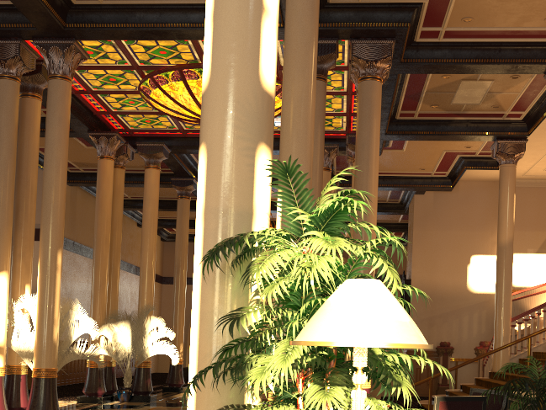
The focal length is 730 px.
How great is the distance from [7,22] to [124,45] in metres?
1.90

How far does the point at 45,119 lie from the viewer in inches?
653

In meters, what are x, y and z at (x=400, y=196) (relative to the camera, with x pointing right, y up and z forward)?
(4.05, 0.24, 23.51)

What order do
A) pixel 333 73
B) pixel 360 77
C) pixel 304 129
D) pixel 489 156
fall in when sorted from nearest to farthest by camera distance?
pixel 304 129 → pixel 360 77 → pixel 333 73 → pixel 489 156

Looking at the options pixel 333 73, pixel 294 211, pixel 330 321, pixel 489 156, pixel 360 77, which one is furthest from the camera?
pixel 489 156

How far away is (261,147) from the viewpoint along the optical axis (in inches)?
136

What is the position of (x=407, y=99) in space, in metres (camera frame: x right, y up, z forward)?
(2.60, 2.00, 14.67)

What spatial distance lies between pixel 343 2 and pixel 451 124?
583 cm

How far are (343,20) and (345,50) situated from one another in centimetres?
149

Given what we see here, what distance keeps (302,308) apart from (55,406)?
30.4 ft

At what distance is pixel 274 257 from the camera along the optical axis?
2809 millimetres

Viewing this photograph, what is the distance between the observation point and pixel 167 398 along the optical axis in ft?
56.8

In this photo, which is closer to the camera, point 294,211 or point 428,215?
point 294,211

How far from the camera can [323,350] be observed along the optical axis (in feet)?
9.24

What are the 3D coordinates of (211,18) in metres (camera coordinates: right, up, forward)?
(-0.29, 0.85, 3.59)

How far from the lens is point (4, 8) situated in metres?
11.4

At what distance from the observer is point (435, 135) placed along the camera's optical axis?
52.1ft

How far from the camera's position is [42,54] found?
11.8 metres

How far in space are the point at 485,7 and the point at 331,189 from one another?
8.60 m

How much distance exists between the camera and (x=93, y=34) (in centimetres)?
1147

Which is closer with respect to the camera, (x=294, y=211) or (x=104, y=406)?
(x=294, y=211)

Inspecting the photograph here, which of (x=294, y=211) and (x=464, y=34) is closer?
(x=294, y=211)

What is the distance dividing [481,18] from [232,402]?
9275 millimetres
